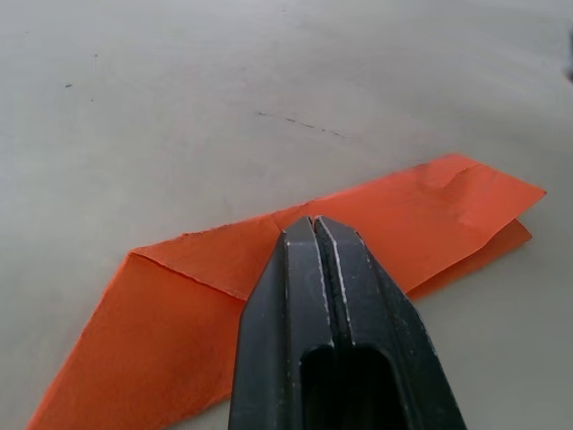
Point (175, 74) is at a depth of 15 centimetres.
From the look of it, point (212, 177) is 12 centimetres from the camera.
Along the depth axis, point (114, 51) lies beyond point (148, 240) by 5 centimetres.
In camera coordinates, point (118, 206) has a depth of 11 centimetres.
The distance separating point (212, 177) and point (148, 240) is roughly 3 centimetres.
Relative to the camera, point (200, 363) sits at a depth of 8 centimetres.
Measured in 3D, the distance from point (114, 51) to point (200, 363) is 13 centimetres.
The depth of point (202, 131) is 13 centimetres.
